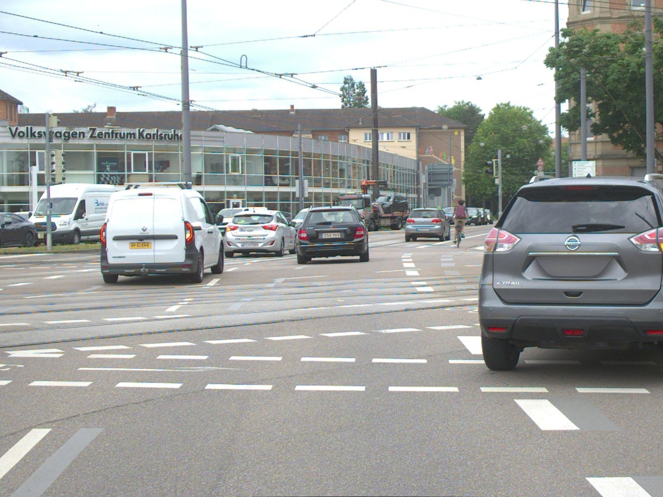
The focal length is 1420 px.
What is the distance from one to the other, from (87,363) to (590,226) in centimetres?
466

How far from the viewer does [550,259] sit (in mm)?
10996

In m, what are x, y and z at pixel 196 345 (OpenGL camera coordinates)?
(-1.34, -0.96, -14.17)

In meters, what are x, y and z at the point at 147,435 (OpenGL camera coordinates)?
(-1.17, -1.18, -9.02)

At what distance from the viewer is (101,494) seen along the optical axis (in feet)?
23.8

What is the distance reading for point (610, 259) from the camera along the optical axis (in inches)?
427

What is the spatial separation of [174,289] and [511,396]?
45.1 feet

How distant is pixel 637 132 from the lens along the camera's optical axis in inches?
2810

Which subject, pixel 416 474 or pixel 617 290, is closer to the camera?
pixel 416 474

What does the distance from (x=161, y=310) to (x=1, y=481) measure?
1103cm

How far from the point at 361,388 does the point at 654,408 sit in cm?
230

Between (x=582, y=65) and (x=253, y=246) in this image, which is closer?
(x=253, y=246)

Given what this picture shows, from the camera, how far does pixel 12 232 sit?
51.0 metres

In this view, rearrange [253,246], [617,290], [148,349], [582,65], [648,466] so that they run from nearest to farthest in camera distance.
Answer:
[648,466], [617,290], [148,349], [253,246], [582,65]

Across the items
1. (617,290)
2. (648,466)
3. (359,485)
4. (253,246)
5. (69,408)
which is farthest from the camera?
(253,246)

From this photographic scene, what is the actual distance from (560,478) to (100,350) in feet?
22.0

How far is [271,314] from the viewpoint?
17.6m

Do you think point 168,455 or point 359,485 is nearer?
point 359,485

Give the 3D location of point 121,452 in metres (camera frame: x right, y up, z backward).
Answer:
(-1.24, -1.20, -8.42)

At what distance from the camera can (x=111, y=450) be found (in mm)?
8660

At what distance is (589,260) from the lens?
10.9 m

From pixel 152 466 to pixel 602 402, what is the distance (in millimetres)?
3933

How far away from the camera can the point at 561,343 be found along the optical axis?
10869 millimetres
